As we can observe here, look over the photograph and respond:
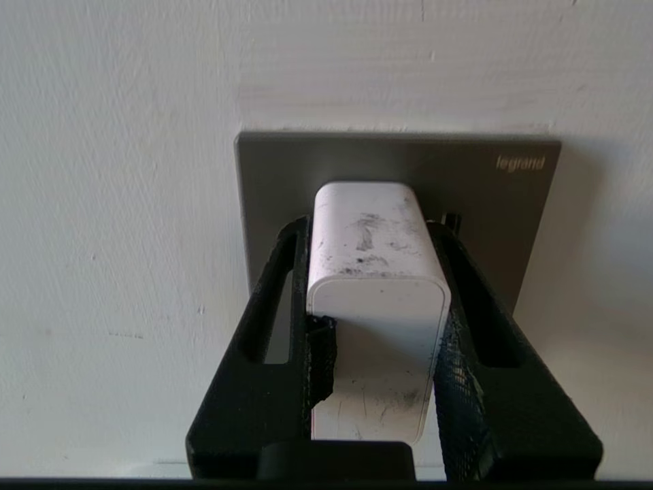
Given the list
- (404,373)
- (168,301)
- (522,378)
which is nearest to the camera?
(522,378)

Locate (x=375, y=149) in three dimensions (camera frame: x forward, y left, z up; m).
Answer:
(0.121, -0.013, 0.026)

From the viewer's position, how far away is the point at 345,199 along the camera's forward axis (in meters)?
0.118

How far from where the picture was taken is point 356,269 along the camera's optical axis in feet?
0.297

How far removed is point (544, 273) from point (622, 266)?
2.5 cm

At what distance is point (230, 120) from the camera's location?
0.413 ft

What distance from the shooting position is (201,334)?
169 mm

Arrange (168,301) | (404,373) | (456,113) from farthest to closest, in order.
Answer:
(168,301) > (456,113) > (404,373)

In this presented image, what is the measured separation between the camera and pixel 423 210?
129 mm

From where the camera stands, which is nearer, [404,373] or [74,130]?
[404,373]

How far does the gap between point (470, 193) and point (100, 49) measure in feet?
0.354

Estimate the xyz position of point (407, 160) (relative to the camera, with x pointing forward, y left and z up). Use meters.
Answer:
(0.122, -0.022, 0.023)

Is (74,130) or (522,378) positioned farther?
(74,130)

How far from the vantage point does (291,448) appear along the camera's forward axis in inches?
2.40

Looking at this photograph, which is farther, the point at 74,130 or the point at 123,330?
the point at 123,330

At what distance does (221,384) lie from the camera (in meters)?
0.075

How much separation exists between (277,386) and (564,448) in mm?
45

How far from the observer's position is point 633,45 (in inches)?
4.43

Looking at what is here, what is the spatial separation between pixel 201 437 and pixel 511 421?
47 millimetres

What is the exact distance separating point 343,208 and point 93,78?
0.078 metres

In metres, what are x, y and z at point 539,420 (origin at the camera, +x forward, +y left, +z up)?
(0.068, -0.033, -0.027)

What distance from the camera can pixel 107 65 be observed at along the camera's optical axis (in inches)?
4.74
